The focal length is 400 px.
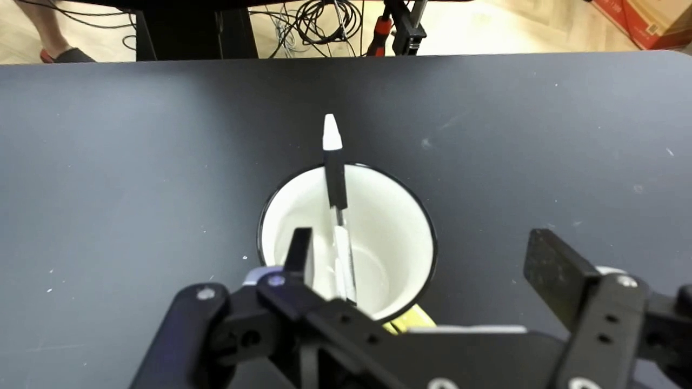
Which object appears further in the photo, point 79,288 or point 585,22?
point 585,22

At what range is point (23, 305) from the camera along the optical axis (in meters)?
0.24

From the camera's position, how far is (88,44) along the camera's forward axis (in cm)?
131.2

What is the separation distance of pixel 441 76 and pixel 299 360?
1.251 feet

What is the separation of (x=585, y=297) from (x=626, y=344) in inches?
1.45

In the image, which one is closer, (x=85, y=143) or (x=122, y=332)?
(x=122, y=332)

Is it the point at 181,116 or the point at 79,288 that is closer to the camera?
the point at 79,288

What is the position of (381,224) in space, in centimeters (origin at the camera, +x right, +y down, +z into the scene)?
(1.8, 1.5, 21.3)

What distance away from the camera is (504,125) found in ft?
1.30

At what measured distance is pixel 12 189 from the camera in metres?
0.28

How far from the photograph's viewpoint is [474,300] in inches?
11.52

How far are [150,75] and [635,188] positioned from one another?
46.5 centimetres

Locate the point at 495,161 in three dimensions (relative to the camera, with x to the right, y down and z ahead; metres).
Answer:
(0.137, -0.033, 0.369)

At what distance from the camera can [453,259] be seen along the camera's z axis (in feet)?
1.01

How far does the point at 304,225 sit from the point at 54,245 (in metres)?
0.18

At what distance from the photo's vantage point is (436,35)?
5.867 ft

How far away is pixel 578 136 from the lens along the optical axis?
0.41 meters
